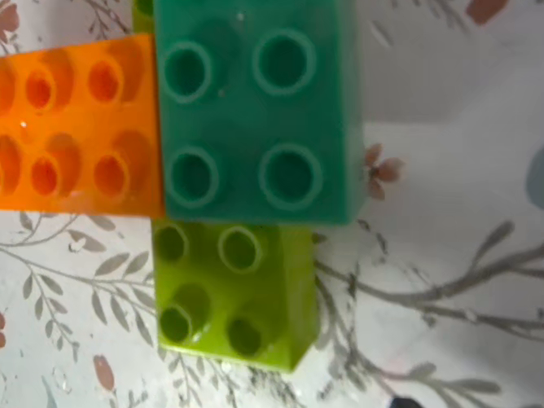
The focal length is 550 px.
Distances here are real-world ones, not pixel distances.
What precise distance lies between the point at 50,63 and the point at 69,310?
0.085 metres

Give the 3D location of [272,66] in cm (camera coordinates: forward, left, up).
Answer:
(8.5, 0.0, 2.0)

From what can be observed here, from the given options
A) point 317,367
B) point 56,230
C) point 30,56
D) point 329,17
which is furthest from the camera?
point 56,230

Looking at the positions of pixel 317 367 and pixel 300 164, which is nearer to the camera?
pixel 300 164

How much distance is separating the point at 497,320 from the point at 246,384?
2.31 inches

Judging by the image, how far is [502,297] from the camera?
0.392ft

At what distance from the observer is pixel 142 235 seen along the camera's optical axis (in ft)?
0.484

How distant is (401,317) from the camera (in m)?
0.127

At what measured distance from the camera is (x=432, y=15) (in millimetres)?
114

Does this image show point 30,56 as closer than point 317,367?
Yes

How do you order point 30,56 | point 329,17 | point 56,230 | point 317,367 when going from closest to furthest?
point 329,17, point 30,56, point 317,367, point 56,230

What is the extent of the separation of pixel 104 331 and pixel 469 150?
0.346 feet

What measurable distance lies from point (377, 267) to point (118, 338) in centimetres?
7.5

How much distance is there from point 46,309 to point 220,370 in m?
0.059

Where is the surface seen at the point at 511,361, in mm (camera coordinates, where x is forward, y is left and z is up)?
(121, -44, -27)

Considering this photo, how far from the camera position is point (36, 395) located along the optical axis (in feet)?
0.560

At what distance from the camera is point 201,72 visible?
90 millimetres

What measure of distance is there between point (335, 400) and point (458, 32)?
0.260 feet

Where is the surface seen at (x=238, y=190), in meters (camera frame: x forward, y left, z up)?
(0.091, 0.006, 0.002)

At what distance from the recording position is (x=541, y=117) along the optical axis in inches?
4.38

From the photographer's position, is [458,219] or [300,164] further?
[458,219]

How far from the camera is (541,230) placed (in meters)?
0.115

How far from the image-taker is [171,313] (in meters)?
0.122
